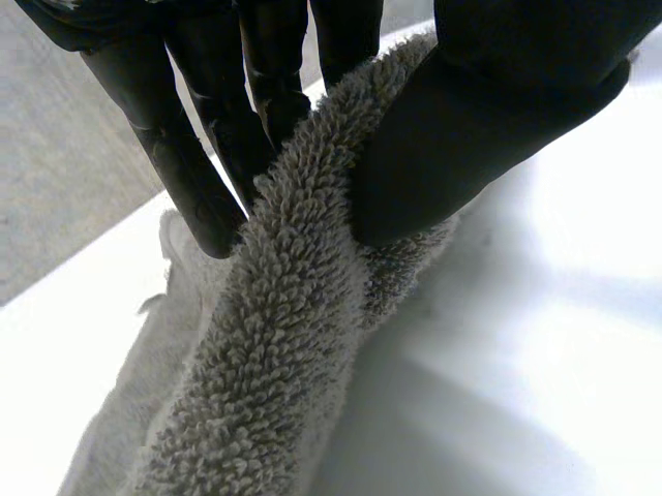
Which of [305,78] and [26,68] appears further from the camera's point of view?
[305,78]

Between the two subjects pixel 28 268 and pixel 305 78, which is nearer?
pixel 28 268

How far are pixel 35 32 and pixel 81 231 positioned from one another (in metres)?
0.31

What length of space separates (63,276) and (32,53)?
34.4 cm

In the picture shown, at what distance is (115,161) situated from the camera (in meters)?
0.70

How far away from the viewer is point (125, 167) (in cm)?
71.7

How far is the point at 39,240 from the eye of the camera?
66.1cm

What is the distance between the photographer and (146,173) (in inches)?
29.05

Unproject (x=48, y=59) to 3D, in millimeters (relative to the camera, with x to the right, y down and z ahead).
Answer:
(-442, -299, 626)

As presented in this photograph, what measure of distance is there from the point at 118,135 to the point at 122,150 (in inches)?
0.98

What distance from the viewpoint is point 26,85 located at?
0.62 m

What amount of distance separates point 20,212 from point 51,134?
13.3 centimetres

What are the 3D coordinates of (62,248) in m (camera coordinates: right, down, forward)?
(-0.456, -0.005, 0.681)

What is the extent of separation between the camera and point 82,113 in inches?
26.16

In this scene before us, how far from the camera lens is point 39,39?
617mm

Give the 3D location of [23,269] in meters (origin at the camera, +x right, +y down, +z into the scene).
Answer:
(-0.502, 0.029, 0.655)

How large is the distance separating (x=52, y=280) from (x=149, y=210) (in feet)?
0.60

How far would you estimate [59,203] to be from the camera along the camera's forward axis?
66.7 cm

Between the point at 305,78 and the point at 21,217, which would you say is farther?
the point at 305,78

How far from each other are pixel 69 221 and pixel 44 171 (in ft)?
0.29

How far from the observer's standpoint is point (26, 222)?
2.119 ft
